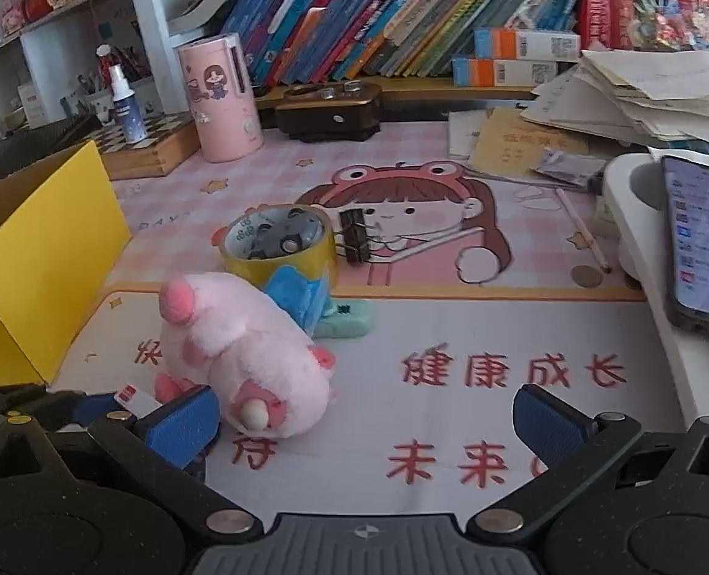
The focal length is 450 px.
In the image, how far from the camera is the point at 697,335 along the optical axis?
0.179 m

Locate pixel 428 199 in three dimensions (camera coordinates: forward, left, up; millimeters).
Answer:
(413, -67, 81)

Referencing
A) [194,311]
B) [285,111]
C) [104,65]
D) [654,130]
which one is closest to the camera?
[194,311]

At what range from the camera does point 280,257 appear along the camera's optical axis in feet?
1.010

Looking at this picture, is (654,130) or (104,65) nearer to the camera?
(654,130)

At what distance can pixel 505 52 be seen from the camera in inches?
20.41

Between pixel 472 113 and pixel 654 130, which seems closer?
pixel 654 130

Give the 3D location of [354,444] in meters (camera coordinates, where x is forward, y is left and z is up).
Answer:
(0.231, 0.000, -0.083)

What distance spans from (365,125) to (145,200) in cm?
28.4

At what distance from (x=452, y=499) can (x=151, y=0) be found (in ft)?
2.345

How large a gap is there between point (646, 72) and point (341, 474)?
467 millimetres

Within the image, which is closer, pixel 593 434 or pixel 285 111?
pixel 593 434

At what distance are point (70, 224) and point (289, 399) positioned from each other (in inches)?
10.64

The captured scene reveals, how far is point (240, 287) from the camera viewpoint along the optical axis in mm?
239

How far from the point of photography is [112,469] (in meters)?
0.071

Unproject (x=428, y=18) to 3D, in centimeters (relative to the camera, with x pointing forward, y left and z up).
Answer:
(56.6, -10.3, 38.2)

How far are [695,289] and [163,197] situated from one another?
0.524 meters

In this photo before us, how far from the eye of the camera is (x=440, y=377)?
0.257 m

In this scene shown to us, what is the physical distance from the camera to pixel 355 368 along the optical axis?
0.891 ft

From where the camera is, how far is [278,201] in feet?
1.476

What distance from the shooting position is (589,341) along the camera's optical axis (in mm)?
257

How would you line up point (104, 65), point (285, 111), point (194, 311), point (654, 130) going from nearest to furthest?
point (194, 311)
point (654, 130)
point (285, 111)
point (104, 65)

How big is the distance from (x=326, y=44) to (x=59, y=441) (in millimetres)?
674
